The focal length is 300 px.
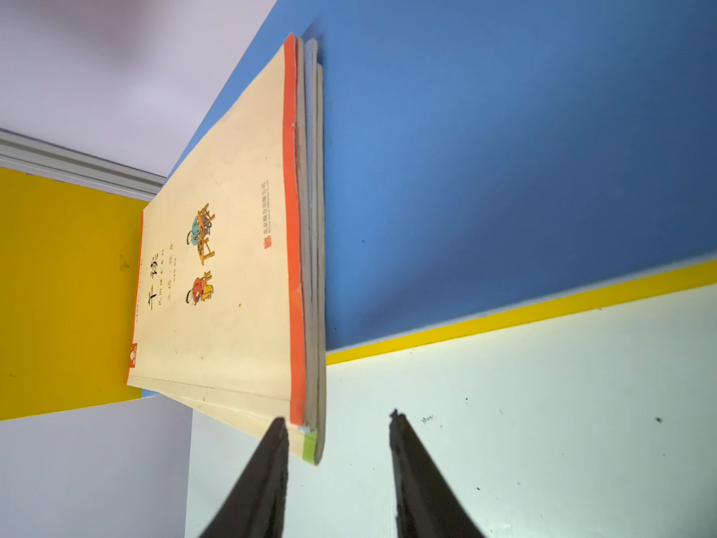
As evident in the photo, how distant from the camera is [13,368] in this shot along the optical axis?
0.217 meters

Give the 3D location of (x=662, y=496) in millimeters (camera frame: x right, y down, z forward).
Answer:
(144, 101, 157)

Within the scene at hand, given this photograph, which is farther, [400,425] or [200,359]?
[200,359]

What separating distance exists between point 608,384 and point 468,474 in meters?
0.103

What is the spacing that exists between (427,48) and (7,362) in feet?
1.139

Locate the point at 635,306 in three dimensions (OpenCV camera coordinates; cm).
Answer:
(14.1, 1.8, 16.7)

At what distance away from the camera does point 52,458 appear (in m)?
0.425

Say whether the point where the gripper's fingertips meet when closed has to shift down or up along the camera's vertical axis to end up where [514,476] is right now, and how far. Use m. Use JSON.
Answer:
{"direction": "down", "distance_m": 0.072}

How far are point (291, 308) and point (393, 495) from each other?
21.5cm

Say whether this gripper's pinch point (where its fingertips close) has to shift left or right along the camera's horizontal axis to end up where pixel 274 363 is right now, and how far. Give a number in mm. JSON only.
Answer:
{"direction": "left", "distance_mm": 28}

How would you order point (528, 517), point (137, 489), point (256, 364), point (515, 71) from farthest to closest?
1. point (137, 489)
2. point (528, 517)
3. point (256, 364)
4. point (515, 71)

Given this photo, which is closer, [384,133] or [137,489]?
[384,133]

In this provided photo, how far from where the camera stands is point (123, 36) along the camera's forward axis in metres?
0.301

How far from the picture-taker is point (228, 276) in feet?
0.518

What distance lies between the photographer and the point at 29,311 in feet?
0.759

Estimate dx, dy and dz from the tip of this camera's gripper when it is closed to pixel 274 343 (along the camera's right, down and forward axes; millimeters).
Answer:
(-28, -20, 28)

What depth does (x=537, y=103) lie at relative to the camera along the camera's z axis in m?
0.071

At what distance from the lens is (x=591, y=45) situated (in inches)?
2.57

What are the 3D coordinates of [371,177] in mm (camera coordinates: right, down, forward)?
(4, -29, 101)

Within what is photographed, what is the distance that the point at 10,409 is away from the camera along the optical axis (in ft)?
0.697

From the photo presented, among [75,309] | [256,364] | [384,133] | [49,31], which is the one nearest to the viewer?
[384,133]

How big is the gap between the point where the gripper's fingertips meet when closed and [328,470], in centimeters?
25.0

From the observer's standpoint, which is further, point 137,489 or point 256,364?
point 137,489

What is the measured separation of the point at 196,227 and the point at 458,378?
8.36 inches

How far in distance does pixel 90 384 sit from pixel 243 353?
8.66 inches

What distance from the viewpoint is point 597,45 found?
64 millimetres

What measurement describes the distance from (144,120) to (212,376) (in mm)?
434
